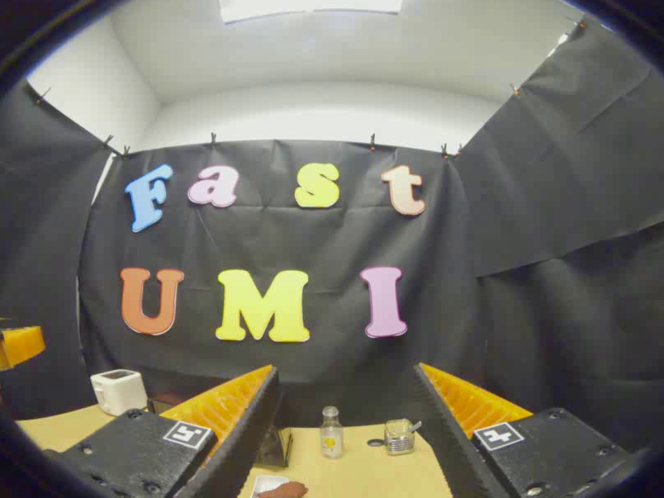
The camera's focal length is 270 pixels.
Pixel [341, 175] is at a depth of 120.2cm.
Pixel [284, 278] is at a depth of 101.2cm.
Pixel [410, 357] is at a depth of 93.7cm.
